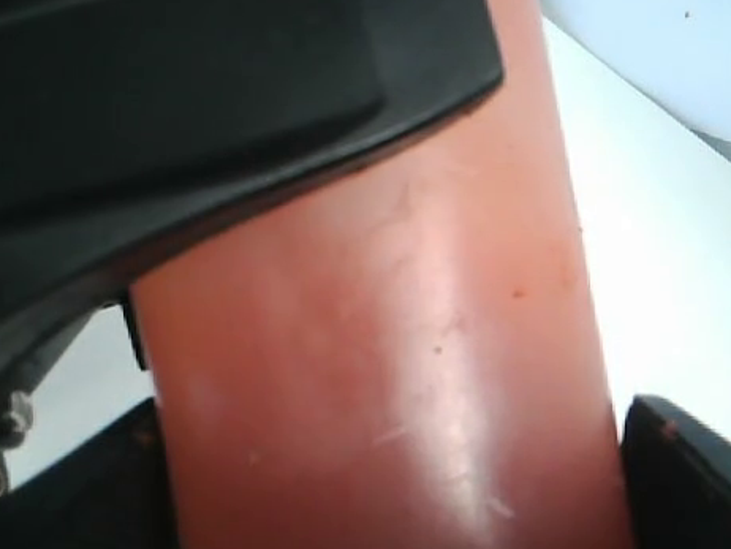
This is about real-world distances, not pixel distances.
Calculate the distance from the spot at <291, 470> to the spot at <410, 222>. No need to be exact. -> approx. 0.03 m
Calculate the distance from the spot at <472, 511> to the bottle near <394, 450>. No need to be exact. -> approx. 0.01 m
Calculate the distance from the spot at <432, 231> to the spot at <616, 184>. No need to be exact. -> approx. 0.39 m
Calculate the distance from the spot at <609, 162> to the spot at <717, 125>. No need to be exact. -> approx. 0.06 m
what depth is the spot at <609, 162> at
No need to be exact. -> approx. 0.46 m
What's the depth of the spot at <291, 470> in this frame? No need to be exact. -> approx. 0.09 m
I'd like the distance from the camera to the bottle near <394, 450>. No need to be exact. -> approx. 0.09 m
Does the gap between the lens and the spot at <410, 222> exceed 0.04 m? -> yes
